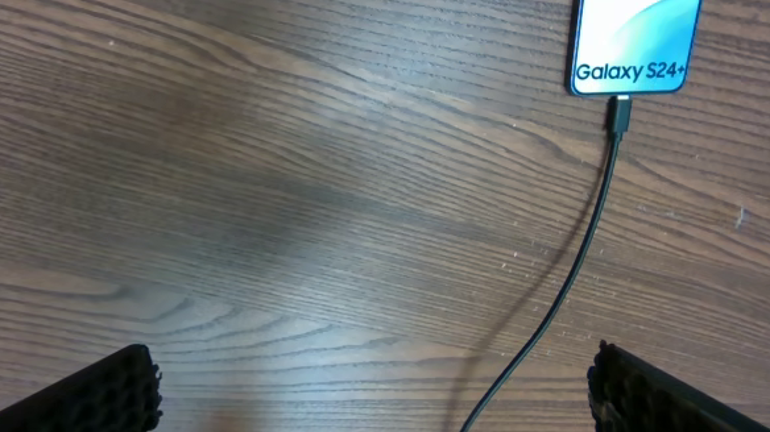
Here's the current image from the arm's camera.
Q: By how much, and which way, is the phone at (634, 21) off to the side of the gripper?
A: Right 15.8 centimeters
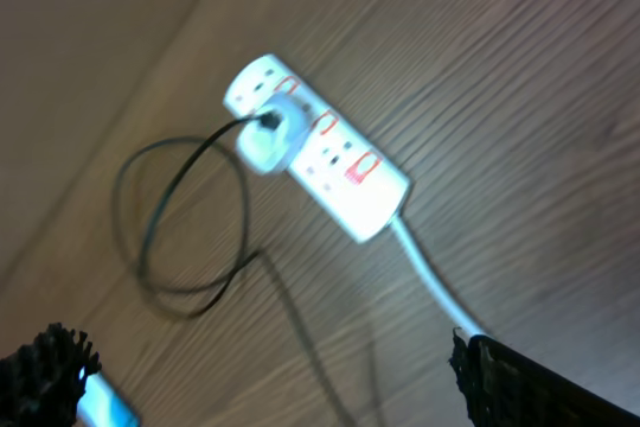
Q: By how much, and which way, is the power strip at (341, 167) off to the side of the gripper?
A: Right 5.5 centimeters
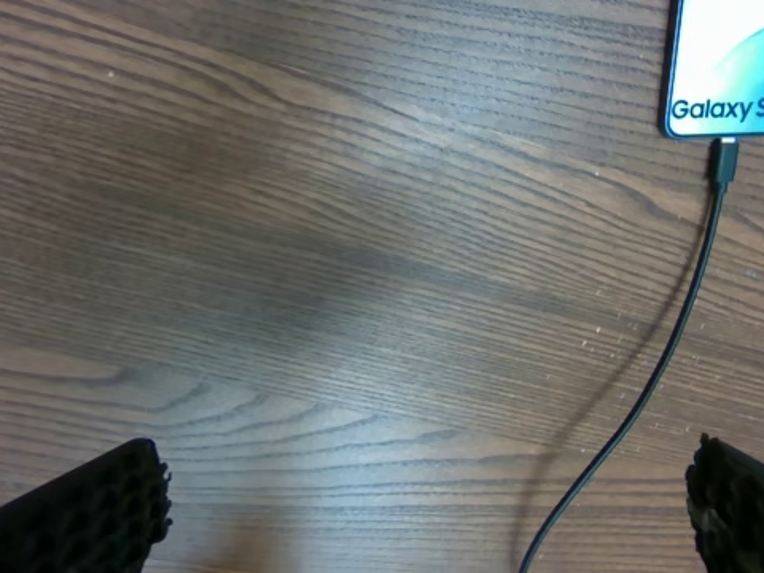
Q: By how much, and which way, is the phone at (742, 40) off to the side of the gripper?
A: Right 15.7 centimeters
